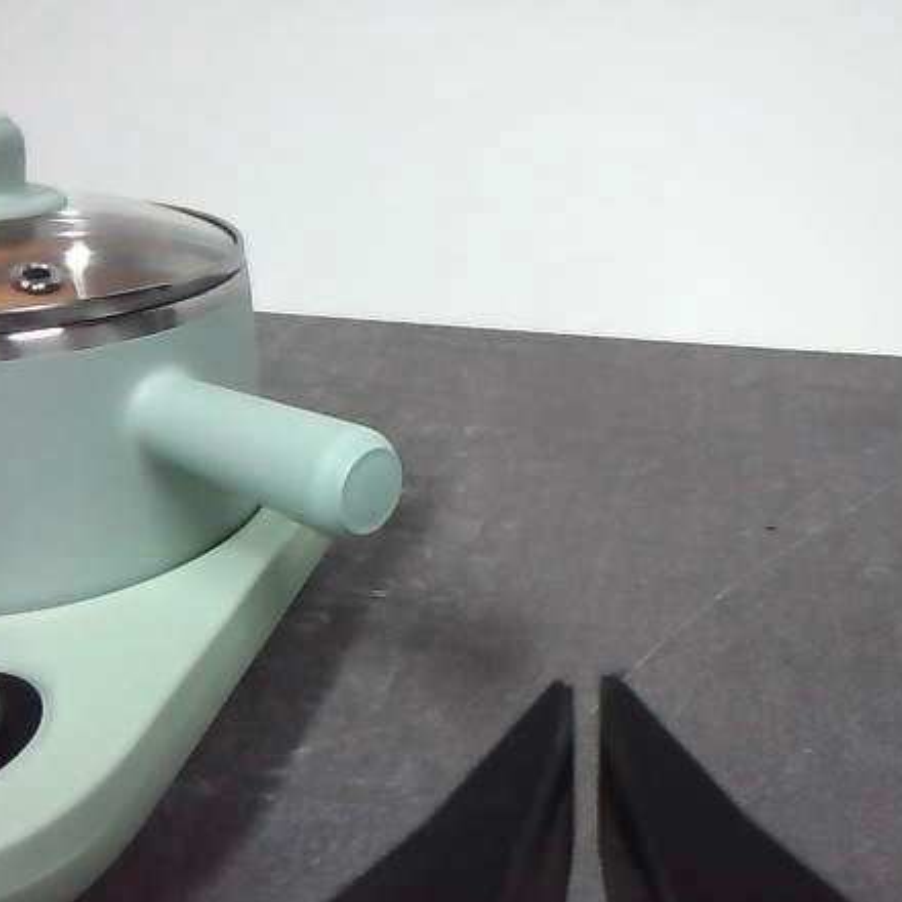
### A box must be placed so both the handle and the lid are to its left in the image. Which one should it sit just beside, the handle or the lid?
The handle.

### Suppose a toy car drives from the steamer straight to the photo's right side. Does it have to cross the middle of the photo?
Yes.

### Which direction, left or right, should a viewer glance to move from the lid over to the handle in this picture?
Right.

### If only the left half of the picture were blacked out, would the steamer be mostly blacked out too?
Yes.

